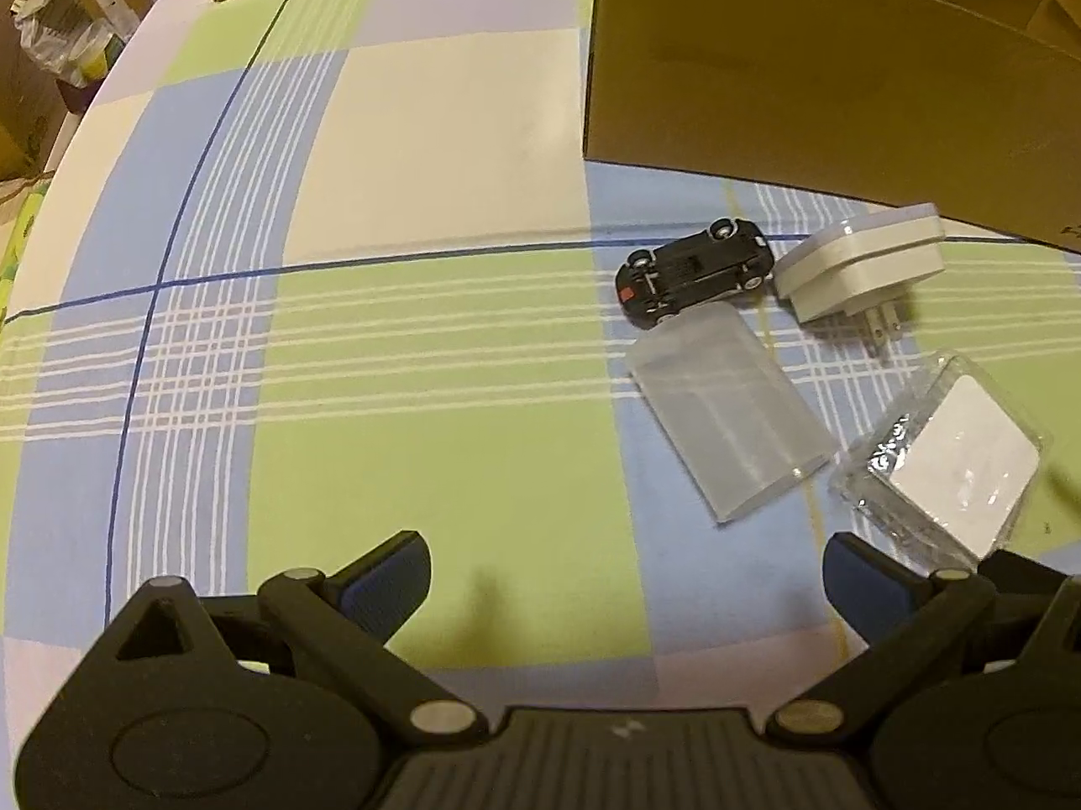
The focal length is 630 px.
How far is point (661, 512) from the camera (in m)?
0.228
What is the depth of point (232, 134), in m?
0.285
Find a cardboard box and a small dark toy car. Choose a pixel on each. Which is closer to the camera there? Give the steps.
Cardboard box: at (978, 78), depth ≈ 21.9 cm
Small dark toy car: at (726, 260), depth ≈ 25.4 cm
Compare the depths: 21.9 < 25.4
Closer to the camera: cardboard box
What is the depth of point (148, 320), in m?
0.234
